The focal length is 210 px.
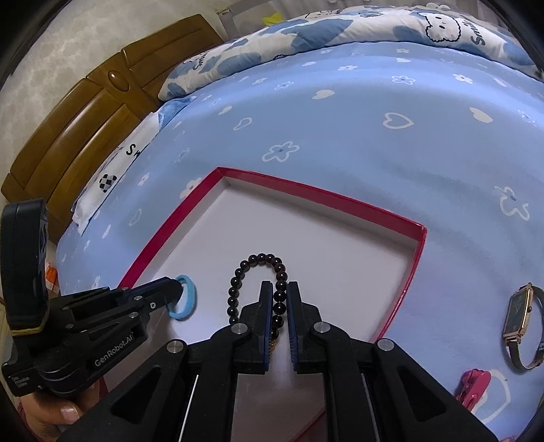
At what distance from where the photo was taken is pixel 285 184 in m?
0.17

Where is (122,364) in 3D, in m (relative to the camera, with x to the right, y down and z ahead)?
(-0.168, 0.144, 0.147)

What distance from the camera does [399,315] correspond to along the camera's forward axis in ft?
0.33

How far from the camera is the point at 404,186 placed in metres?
0.14

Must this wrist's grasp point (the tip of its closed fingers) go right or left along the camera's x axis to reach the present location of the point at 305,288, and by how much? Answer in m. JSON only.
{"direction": "right", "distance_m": 0.019}

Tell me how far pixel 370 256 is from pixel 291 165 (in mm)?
126

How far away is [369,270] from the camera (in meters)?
0.12

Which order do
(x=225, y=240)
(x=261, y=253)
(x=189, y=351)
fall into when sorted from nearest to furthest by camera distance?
(x=189, y=351) < (x=261, y=253) < (x=225, y=240)

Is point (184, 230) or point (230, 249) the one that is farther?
point (184, 230)

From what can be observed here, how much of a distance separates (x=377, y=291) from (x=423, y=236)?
0.142 feet

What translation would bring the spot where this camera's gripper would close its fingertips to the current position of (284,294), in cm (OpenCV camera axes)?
(0.4, 0.4, 0.6)

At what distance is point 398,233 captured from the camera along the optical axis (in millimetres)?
114

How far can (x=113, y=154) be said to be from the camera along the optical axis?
0.75m

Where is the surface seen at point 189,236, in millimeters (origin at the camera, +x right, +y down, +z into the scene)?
(-95, 4, 214)

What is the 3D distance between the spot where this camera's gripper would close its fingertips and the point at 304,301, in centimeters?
1.9

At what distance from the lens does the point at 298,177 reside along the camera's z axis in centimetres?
19.6

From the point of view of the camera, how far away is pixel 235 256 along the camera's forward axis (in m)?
0.17

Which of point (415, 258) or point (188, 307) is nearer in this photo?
point (415, 258)

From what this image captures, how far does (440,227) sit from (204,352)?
6.21 inches

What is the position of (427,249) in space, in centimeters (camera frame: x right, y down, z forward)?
(10.0, 1.1, 11.2)

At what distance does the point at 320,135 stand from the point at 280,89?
0.23 m

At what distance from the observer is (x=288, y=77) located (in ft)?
1.29

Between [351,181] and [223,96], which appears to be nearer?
[351,181]

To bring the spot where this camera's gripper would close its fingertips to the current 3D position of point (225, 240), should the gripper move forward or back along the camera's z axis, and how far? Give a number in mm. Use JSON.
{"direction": "forward", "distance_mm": 59}

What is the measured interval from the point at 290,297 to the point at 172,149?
1.575 ft

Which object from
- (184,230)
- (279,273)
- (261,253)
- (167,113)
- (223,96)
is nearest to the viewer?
(279,273)

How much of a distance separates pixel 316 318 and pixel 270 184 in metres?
0.12
